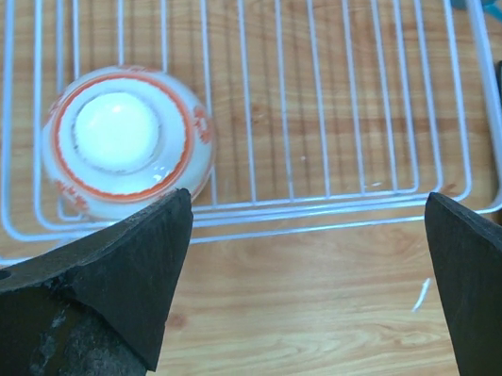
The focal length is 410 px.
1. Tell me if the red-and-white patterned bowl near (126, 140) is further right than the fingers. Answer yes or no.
No.
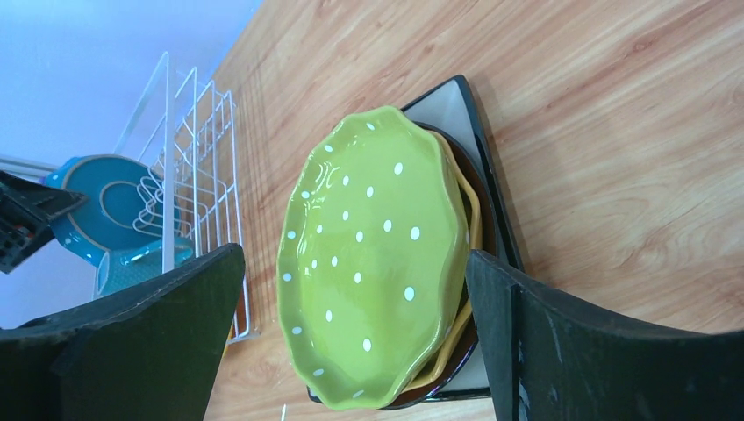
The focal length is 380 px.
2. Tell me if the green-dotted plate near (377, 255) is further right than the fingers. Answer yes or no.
Yes.
